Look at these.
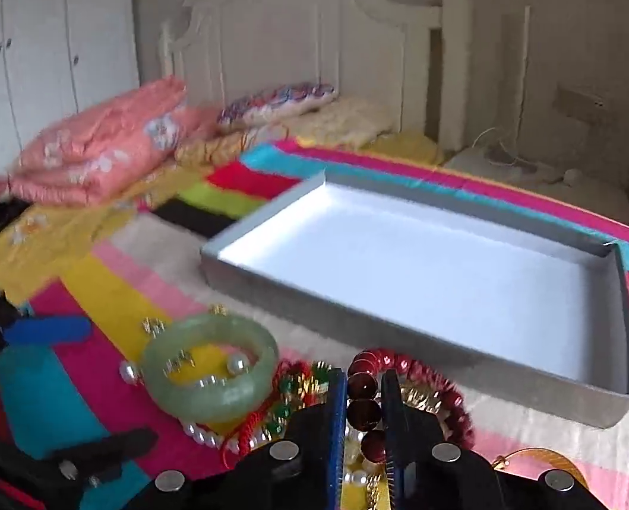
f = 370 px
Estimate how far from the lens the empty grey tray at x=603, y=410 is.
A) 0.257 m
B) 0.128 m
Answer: B
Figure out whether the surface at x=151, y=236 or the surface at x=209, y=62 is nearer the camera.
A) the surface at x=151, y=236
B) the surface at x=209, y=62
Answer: A
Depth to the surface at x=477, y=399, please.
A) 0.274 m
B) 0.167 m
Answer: B
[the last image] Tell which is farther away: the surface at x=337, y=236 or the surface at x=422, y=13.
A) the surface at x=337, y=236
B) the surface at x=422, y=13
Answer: B
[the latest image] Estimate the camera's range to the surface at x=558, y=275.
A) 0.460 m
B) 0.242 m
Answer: B
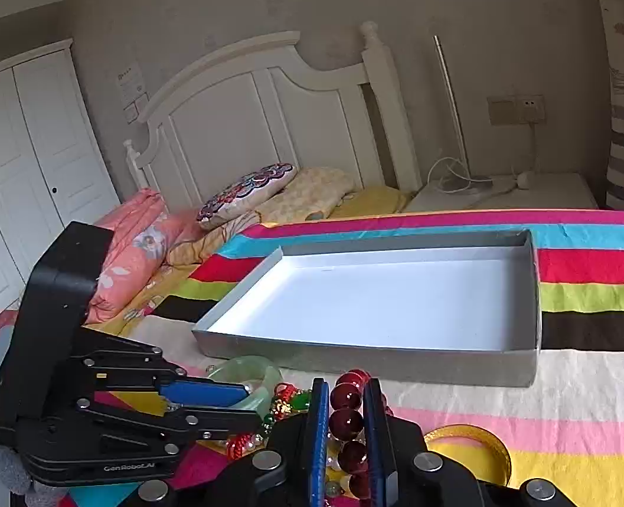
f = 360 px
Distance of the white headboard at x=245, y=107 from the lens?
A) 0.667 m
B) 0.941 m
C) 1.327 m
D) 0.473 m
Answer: C
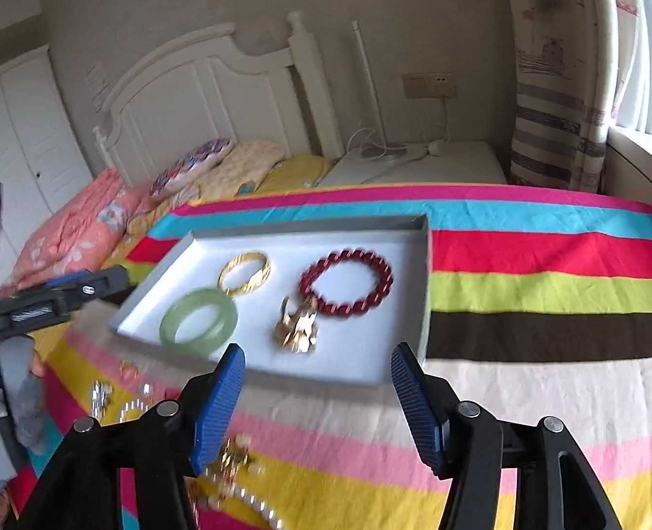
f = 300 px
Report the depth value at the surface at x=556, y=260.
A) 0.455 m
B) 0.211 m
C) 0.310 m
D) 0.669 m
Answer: B
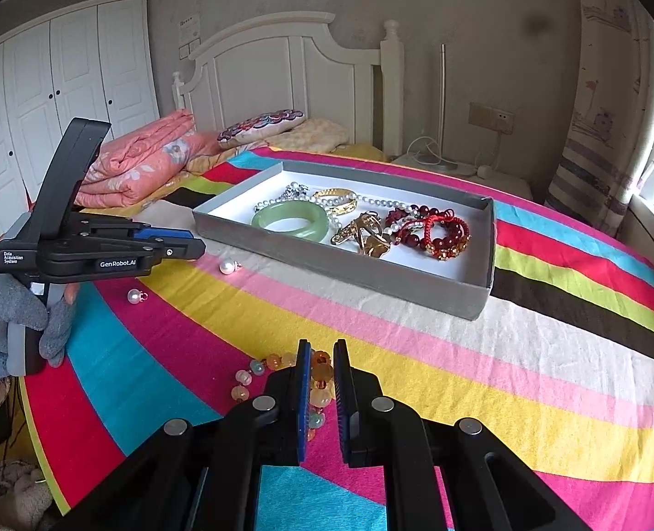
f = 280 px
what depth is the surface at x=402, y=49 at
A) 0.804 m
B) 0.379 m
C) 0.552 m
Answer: A
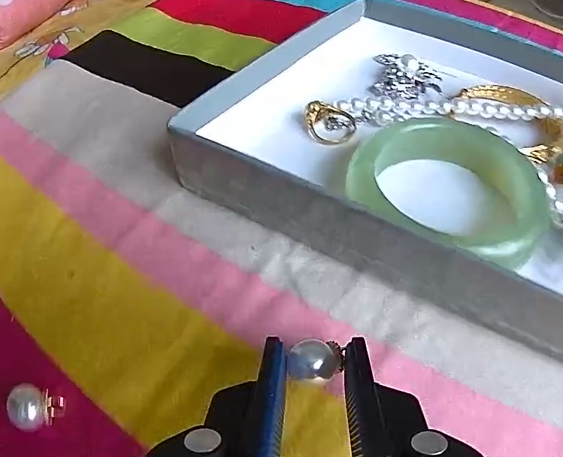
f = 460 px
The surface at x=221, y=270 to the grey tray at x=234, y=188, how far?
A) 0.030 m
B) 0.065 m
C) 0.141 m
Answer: A
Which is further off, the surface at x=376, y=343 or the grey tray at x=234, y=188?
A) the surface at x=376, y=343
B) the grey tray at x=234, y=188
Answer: B
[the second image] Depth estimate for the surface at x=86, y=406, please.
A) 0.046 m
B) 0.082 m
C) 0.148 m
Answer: C
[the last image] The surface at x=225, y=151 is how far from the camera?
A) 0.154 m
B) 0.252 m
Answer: A
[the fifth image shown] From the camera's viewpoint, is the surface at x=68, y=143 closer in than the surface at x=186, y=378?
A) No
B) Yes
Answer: A
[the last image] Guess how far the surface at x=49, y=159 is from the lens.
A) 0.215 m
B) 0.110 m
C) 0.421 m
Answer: A
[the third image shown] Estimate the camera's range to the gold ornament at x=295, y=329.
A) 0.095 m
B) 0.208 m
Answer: B
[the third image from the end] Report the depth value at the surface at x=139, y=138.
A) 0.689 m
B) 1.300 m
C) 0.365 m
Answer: B
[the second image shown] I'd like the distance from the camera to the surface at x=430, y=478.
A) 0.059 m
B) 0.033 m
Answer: A
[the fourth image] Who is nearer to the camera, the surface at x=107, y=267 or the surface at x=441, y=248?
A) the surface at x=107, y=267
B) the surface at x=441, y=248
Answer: A
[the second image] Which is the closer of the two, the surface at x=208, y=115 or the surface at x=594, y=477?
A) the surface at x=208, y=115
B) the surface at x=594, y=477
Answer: B
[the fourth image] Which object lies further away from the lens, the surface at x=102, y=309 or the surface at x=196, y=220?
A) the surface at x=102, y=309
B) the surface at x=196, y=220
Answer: B
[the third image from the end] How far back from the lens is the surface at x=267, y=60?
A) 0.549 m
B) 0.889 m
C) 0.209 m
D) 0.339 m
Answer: B
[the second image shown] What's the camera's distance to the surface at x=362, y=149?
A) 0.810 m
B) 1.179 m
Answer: B
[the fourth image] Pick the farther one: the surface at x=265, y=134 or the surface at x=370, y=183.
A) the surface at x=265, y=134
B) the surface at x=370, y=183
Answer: A
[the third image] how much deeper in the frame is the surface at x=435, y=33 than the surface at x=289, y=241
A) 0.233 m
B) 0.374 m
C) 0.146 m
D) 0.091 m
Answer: B
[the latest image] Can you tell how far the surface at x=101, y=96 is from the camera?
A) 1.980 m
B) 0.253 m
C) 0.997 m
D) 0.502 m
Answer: B
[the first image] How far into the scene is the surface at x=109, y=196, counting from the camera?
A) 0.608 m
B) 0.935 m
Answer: B
